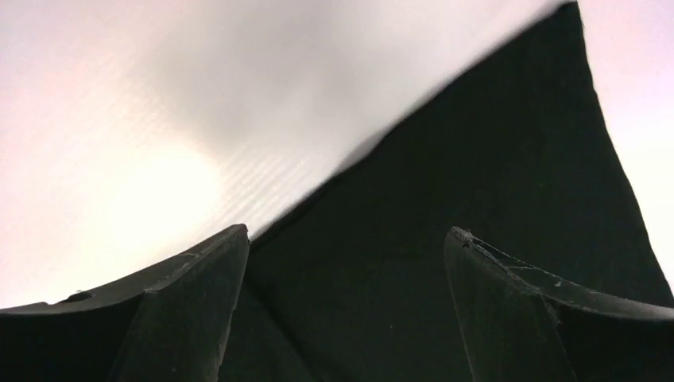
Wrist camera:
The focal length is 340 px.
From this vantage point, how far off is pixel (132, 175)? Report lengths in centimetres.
18.0 cm
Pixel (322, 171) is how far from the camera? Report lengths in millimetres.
203 mm
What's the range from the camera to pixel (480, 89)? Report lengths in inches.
8.3 in
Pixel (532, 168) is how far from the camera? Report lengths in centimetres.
23.8 cm
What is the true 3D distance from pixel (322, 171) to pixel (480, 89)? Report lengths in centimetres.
10.9 cm
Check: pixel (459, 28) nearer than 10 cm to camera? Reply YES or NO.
NO
